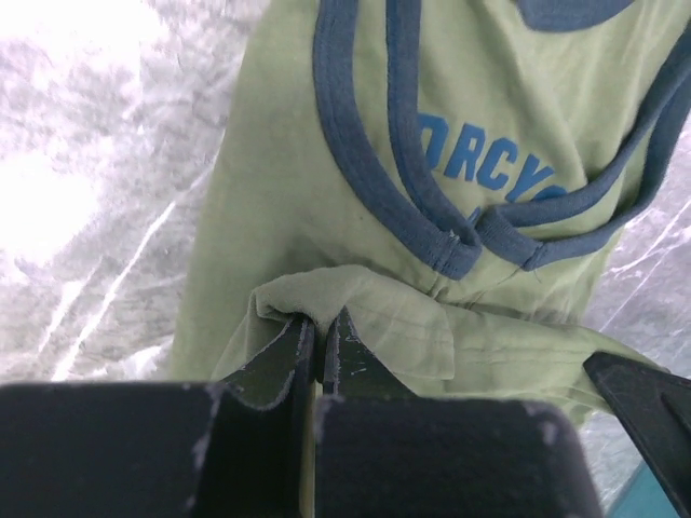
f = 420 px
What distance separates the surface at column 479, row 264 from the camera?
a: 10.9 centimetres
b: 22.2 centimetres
b
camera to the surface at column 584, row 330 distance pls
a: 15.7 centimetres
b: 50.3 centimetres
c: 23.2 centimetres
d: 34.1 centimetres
c
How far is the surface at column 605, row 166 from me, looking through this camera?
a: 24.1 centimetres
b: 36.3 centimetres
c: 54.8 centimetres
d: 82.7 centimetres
a
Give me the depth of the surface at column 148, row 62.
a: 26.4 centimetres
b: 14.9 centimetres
b
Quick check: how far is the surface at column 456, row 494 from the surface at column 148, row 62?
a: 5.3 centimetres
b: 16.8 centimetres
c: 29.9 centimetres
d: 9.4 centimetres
b
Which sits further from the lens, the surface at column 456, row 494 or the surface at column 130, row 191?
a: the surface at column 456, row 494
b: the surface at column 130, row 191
b
